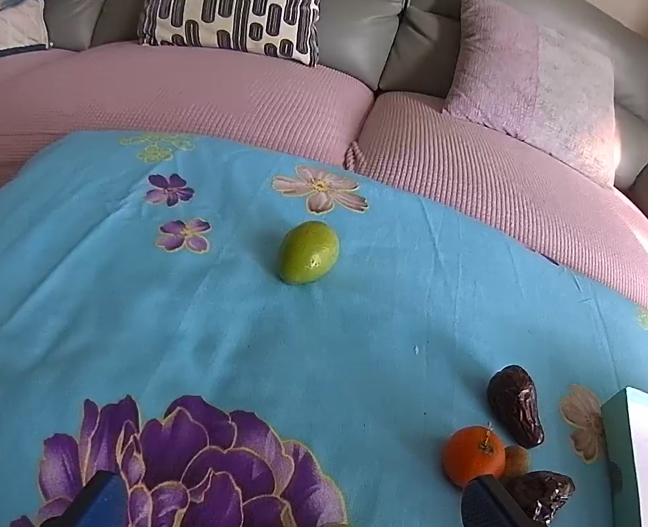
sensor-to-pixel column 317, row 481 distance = 17.3 centimetres
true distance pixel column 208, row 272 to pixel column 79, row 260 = 9.2 centimetres
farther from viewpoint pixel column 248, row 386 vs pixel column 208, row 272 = Pixel column 208, row 272
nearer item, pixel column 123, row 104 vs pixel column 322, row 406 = Pixel column 322, row 406
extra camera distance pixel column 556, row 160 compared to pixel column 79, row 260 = 45.2 centimetres
